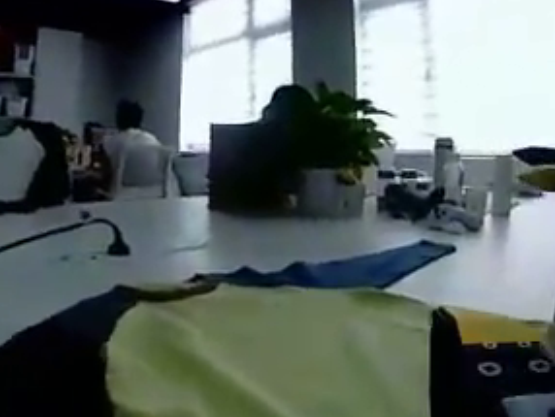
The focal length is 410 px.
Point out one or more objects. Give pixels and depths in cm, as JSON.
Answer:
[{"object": "garment", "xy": [303, 414], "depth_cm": 25.5}]

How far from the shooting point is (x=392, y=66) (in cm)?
269.6

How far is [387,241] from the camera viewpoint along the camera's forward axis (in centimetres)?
80.5

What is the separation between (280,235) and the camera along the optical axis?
2.842ft

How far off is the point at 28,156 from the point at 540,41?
2.652m

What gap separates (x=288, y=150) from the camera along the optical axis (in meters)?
1.125

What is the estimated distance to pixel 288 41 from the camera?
11.029ft

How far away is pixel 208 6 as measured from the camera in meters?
4.074

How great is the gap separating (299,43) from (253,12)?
2.602ft

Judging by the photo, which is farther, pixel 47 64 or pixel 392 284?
pixel 47 64

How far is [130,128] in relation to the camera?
3021 millimetres

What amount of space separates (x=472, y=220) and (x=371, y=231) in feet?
0.807

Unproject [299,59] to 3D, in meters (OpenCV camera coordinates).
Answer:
(0.205, -1.215, 3.200)

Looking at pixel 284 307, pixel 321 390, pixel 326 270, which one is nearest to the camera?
pixel 321 390

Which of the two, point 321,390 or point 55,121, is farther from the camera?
point 55,121

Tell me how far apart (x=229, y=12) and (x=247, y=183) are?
10.828ft

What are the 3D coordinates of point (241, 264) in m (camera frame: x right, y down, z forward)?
(-0.054, 0.088, 0.632)

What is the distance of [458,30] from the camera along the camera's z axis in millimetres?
2308
